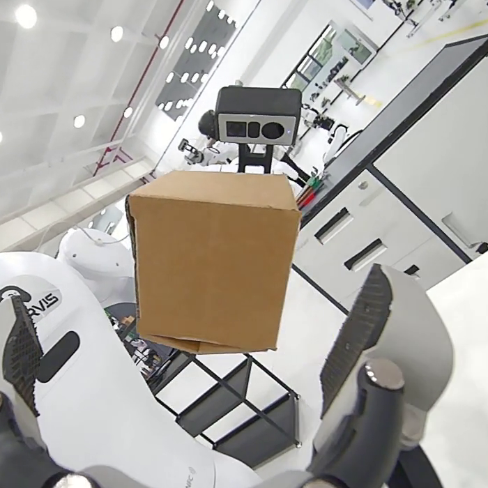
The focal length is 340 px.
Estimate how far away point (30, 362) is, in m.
0.104
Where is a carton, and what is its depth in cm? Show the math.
Position in the image: (212, 260)
Edge pixels: (134, 262), (291, 262)
Apparent span = 291 - 134 = 157 px
True span ≈ 7.7 cm
Distance = focal length * true span / apparent span = 340 * 7.7 / 157 = 16.7 cm
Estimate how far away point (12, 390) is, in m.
0.084
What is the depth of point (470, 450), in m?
0.403
